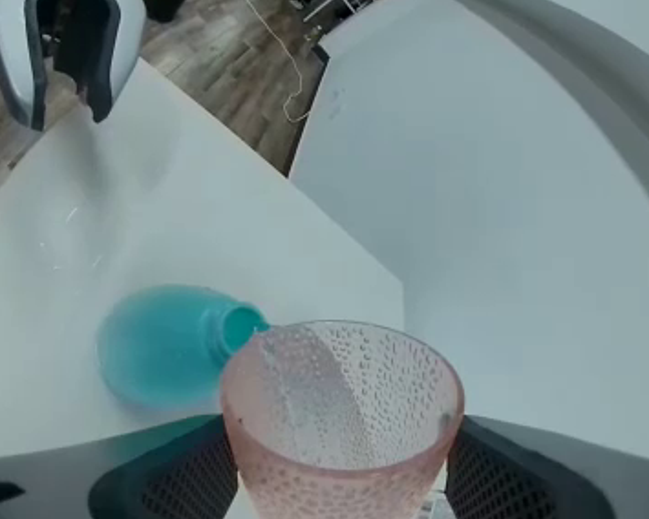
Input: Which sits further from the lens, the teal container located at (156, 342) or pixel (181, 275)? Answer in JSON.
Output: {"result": "pixel (181, 275)"}
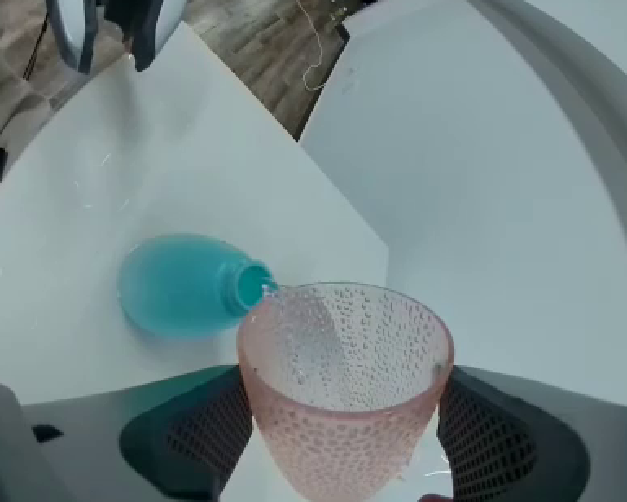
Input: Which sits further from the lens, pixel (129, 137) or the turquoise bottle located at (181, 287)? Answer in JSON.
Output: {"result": "pixel (129, 137)"}
